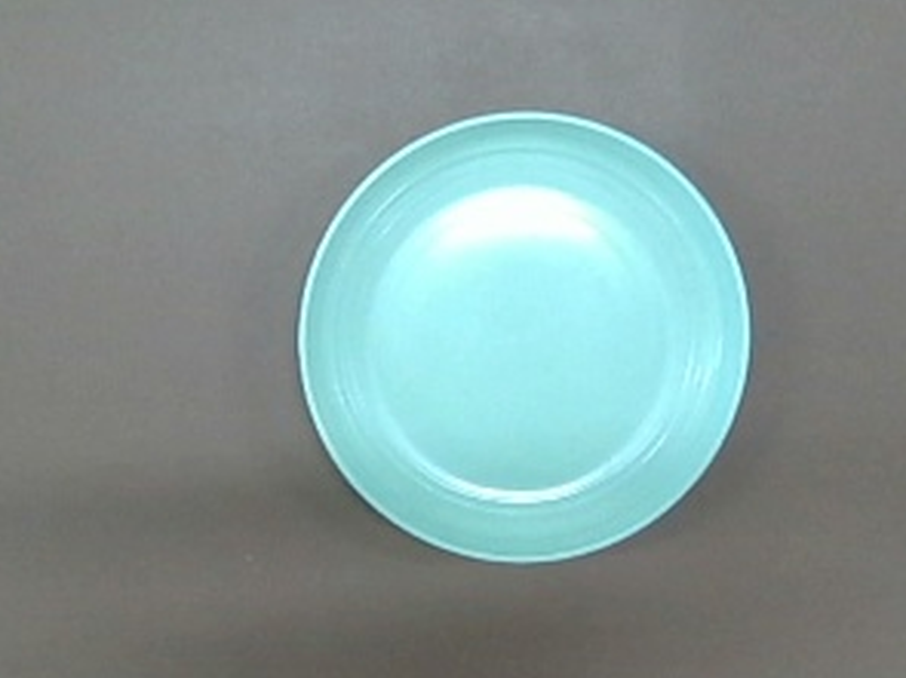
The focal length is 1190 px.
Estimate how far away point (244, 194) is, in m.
0.53
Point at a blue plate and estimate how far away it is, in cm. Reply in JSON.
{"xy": [526, 305], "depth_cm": 53.5}
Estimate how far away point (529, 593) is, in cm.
56.2
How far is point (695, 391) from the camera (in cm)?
53.4
